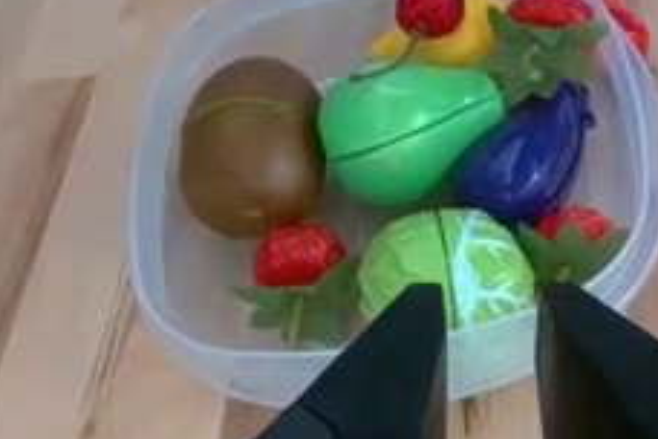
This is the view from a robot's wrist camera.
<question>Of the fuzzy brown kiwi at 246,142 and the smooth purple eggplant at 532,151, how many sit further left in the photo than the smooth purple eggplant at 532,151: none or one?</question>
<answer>One</answer>
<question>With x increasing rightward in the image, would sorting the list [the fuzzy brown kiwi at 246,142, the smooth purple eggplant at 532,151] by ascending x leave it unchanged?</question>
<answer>Yes</answer>
